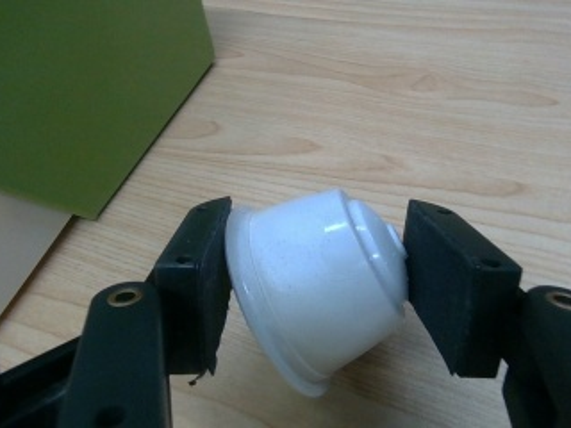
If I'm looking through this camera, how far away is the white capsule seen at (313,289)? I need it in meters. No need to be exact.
From the viewpoint of this photo, the white capsule seen at (313,289) is 0.08 m away.
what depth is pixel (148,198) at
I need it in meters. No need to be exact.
The camera is separated from pixel (148,198) by 0.16 m.
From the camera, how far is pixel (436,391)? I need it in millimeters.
The range from the camera to pixel (436,391) is 111 mm.
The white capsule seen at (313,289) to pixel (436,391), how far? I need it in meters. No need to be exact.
In the real scene, the white capsule seen at (313,289) and pixel (436,391) are separated by 0.06 m, point to point.
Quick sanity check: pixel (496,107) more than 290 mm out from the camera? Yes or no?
no
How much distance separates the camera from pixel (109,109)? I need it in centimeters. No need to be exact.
Looking through the camera, pixel (109,109) is about 15 cm away.
